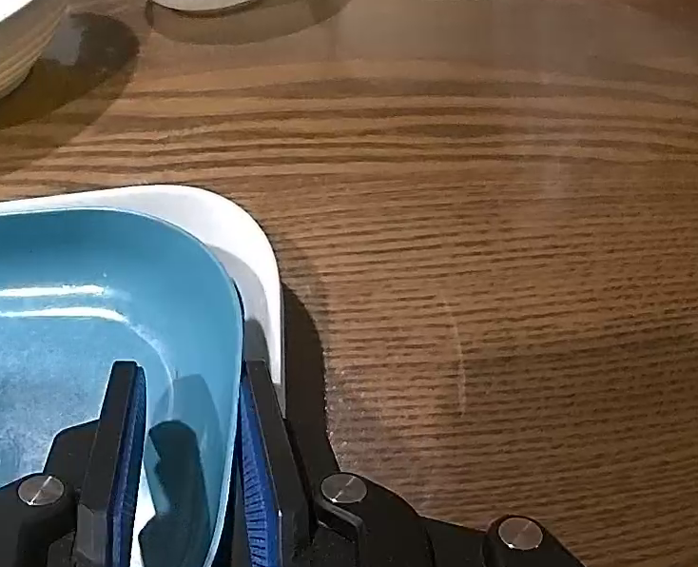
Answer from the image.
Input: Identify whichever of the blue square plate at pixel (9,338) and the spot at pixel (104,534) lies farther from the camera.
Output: The blue square plate at pixel (9,338) is farther.
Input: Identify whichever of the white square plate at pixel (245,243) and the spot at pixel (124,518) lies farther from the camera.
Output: The white square plate at pixel (245,243) is farther.
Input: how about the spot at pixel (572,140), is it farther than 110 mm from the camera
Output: Yes
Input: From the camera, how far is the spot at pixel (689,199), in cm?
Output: Roughly 19.1 cm from the viewpoint.
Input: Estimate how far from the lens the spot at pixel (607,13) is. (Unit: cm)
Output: Looks like 26.2 cm.
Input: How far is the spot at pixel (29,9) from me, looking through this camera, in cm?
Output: 19.1 cm or so.
